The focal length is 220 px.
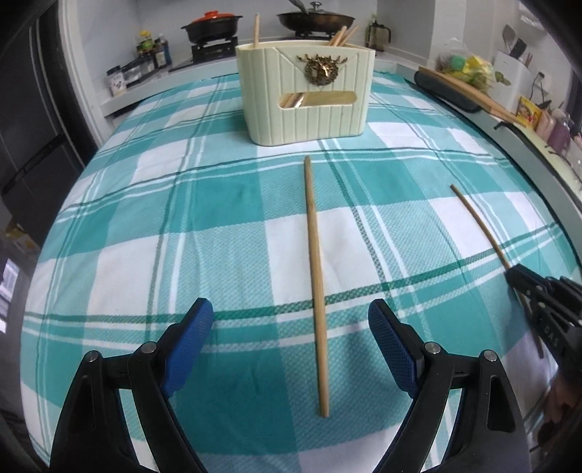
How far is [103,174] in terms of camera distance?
0.826ft

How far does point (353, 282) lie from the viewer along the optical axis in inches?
5.80

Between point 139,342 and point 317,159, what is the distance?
239 mm

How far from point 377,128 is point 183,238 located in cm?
29.7

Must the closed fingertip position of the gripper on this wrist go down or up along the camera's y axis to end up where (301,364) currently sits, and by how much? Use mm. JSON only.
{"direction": "down", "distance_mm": 38}

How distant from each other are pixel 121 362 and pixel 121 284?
0.118m

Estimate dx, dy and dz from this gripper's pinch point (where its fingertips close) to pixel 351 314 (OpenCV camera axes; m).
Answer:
(0.040, 0.012, 0.004)

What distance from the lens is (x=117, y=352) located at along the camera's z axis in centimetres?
11.6

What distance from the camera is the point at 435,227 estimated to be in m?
0.176

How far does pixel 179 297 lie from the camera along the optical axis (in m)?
0.144

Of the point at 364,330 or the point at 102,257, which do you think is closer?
the point at 364,330

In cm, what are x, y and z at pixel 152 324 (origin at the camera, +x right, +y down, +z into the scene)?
(-9.7, 6.0, 13.2)

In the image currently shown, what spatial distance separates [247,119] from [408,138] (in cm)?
22.7

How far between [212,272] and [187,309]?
33 mm

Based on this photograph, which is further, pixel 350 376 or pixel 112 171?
pixel 112 171

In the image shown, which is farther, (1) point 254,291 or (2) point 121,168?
(2) point 121,168

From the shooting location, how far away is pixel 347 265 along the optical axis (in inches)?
6.13

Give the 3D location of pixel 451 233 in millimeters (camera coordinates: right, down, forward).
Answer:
(153, -7, 171)

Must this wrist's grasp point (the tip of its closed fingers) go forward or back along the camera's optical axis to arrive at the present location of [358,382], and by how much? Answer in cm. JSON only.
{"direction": "back", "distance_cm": 2.1}

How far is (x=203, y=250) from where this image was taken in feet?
0.552

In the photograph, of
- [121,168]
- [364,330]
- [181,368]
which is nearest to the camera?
[181,368]

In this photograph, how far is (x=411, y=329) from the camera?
8.3cm

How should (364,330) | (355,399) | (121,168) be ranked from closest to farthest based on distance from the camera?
(355,399) < (364,330) < (121,168)

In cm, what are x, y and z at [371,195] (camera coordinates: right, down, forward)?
(7.8, -4.2, 19.9)

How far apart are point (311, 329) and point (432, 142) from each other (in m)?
0.324

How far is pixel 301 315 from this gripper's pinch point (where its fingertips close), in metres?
0.016

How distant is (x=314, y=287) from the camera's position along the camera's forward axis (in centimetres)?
14.5
